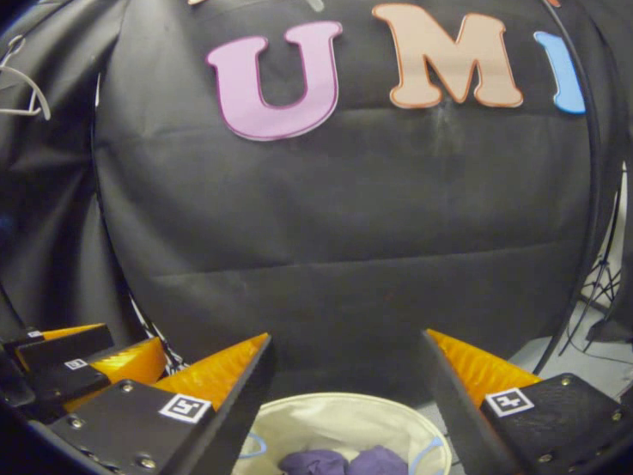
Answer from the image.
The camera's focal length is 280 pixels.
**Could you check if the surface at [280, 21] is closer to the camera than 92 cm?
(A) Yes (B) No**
(A) Yes

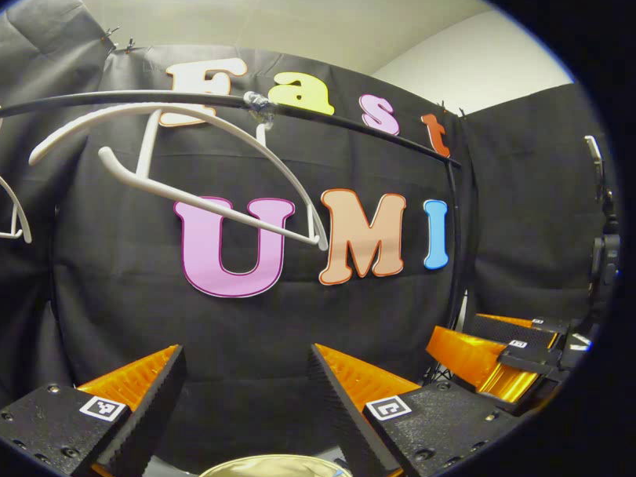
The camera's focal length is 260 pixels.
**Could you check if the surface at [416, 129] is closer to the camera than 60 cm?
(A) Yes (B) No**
(B) No

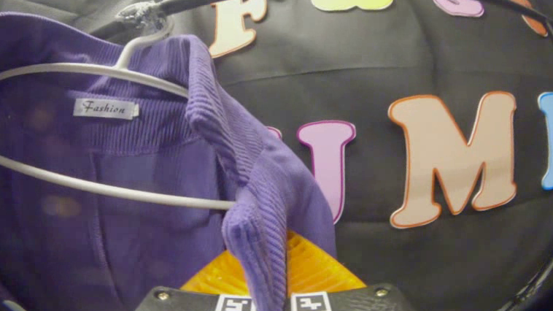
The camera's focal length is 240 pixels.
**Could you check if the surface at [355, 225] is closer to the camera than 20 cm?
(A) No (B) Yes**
(A) No

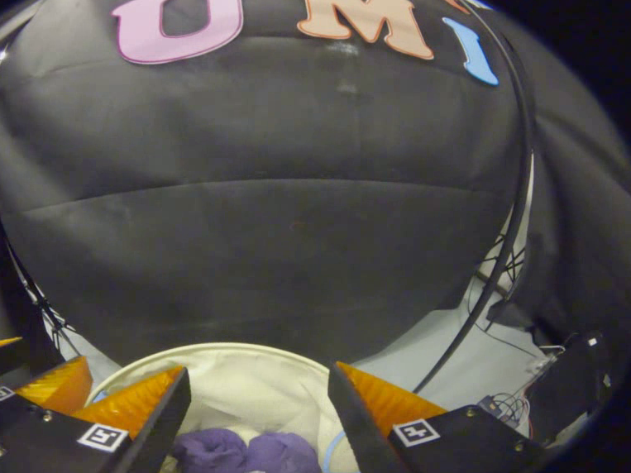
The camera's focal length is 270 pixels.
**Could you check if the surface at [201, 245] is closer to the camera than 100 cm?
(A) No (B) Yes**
(B) Yes

